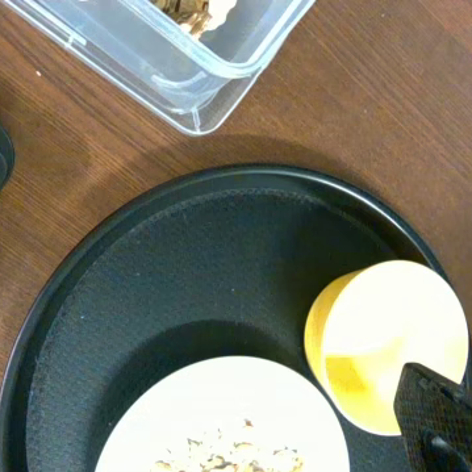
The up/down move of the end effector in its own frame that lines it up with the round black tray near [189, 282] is 9 cm down.
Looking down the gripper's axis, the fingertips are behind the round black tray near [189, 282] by 19 cm.
